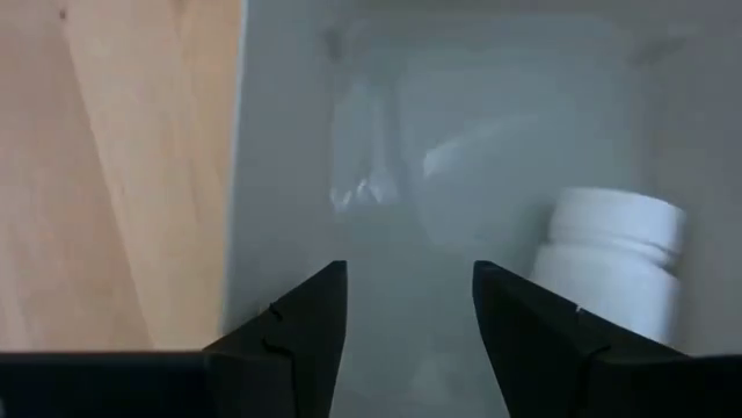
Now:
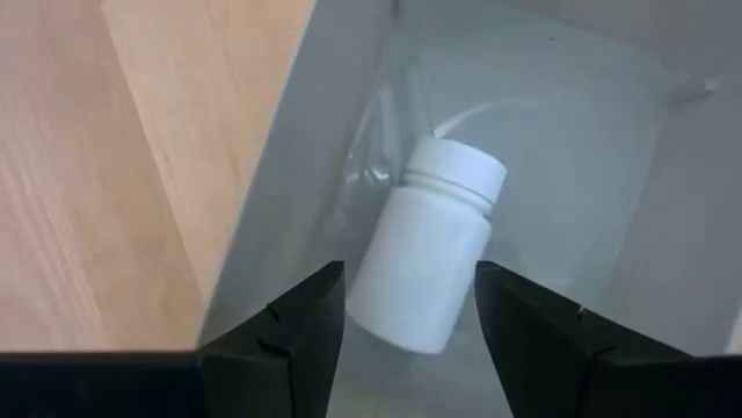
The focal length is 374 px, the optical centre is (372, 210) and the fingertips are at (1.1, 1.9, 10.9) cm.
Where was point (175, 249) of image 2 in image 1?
[126, 294]
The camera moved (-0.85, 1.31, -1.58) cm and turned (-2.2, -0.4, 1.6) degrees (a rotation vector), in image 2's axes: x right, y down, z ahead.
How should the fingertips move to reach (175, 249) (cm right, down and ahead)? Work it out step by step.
In image 1: (126, 294)
Lens distortion: small
Corrected for the turn = (126, 294) rotated by (2.2, 0.4, -1.6) degrees = (134, 285)
Shift in x = 134 − 175 = -41 px
Pixels from centre = 134 − 372 = -238 px
Depth = (focal length × move right − pixels from centre × move ahead) ÷ shift = (374 × (-0.85) − (-238) × (-1.58)) ÷ (-41) = (-317.9 − 376.04) ÷ (-41) = -693.94 ÷ (-41) = 16.9 cm
Right of the camera = (x − centre x) × depth ÷ focal length = (175 − 372) × 16.9 ÷ 374 = -8.9 cm
Down from the camera = (y − centre y) × depth ÷ focal length = (249 − 210) × 16.9 ÷ 374 = 1.8 cm
From the fingertips = (right, down, depth) − fingertips = (-8.9, 1.8, 16.9) − (1.1, 1.9, 10.9) = (-10.0, -0.1, 6.0) cm
Would closing now pinch that exact spot? no
